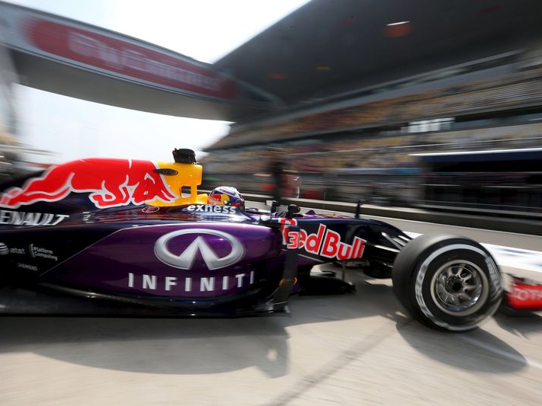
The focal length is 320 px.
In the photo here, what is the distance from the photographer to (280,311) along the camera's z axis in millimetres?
2136

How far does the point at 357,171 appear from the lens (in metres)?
15.6

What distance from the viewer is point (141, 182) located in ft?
9.13

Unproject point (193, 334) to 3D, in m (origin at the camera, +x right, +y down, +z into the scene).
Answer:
(-0.51, 0.86, 2.08)

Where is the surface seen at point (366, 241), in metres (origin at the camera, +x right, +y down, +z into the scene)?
(0.86, 0.34, 2.88)

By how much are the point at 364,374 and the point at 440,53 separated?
75.4ft

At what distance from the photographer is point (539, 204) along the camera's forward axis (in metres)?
8.54

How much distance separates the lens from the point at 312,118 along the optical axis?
28.8 metres

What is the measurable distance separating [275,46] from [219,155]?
1644cm

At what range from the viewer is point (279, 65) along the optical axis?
1118 inches

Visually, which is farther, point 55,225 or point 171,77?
point 171,77

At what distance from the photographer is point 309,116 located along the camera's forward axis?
29331 millimetres

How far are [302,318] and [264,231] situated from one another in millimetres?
741

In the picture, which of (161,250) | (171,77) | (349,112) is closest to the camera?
(161,250)

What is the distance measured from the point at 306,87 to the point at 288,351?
30.9m

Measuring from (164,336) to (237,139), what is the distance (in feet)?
123

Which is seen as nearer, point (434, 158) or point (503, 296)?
point (503, 296)

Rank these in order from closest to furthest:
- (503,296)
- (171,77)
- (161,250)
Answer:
1. (161,250)
2. (503,296)
3. (171,77)

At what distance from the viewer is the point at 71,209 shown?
8.01 feet

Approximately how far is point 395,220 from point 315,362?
9.03m

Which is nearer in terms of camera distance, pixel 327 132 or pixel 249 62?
pixel 327 132

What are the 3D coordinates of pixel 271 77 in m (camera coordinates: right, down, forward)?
(-0.01, -12.53, 31.83)

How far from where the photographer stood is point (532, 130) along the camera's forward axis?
11.1 m
